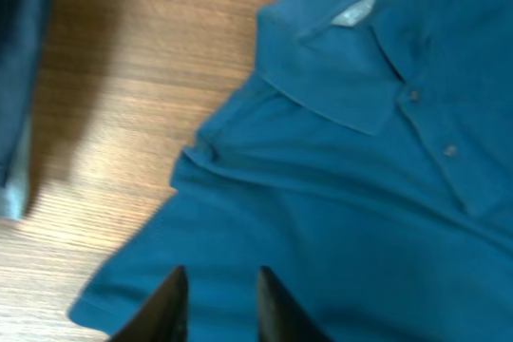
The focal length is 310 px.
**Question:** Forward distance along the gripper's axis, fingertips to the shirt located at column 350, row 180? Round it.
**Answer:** About 16 cm.

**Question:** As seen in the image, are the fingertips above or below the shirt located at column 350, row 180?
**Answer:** Below.

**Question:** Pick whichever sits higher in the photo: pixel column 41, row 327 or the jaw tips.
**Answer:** The jaw tips.

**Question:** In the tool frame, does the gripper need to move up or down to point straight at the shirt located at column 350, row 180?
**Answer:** Down.

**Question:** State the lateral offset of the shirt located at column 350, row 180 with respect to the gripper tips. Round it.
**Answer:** Right by 11 cm.

